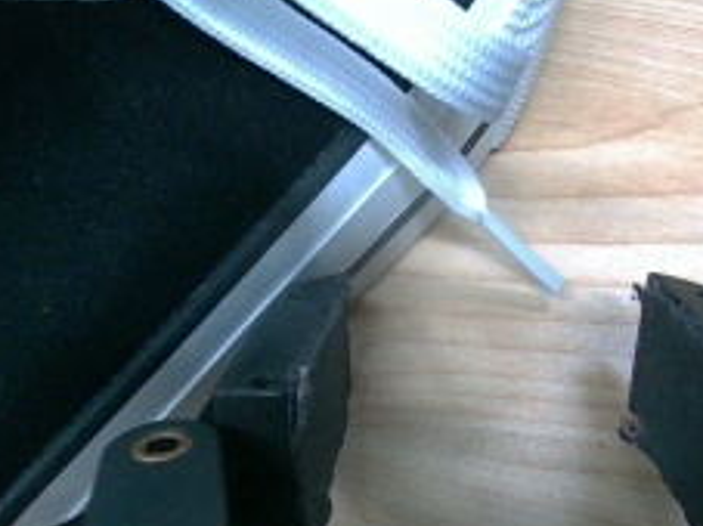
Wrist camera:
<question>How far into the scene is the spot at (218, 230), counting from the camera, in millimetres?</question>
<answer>88</answer>
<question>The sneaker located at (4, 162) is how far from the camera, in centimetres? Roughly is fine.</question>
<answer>7</answer>
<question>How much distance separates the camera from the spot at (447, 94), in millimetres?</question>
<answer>78</answer>
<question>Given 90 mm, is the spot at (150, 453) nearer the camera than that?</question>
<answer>Yes</answer>
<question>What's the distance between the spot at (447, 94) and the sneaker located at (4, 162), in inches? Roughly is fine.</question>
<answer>2</answer>
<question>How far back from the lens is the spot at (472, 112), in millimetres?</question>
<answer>81</answer>
